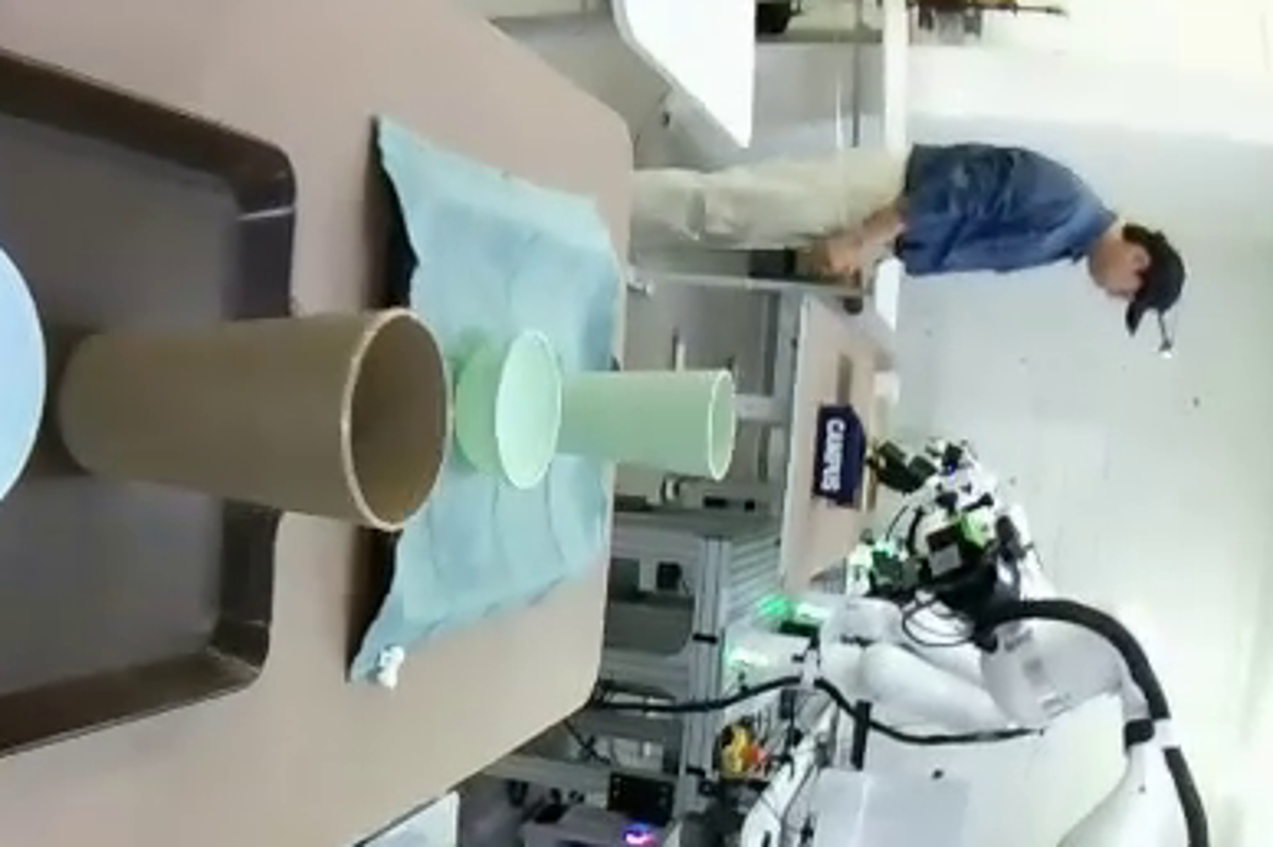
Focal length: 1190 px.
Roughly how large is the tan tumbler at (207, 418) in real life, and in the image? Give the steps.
Physical size ≈ 17.1 cm
Endpoints: (60, 418), (447, 418)
Size in pixels = 447 - 60 = 387 px
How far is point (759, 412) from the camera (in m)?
2.509
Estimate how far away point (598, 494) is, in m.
1.109
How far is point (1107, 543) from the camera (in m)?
4.549
